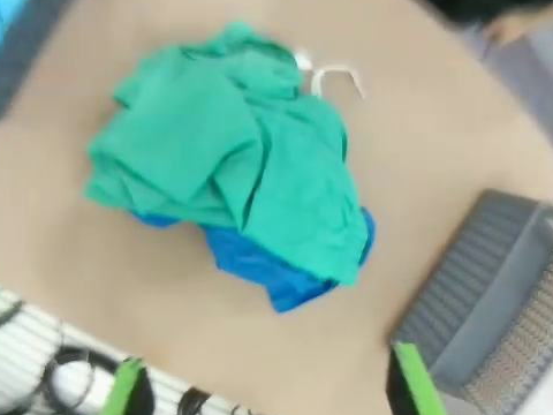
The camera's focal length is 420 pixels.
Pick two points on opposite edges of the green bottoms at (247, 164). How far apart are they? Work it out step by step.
True size ≈ 19.4 cm
Opposite edges: (206, 233), (301, 75)
Apparent size = √((301 - 206)² + (233 - 75)²) = 184 px
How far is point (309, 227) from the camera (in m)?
0.409
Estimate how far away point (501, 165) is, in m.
0.535
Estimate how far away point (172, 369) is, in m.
0.558
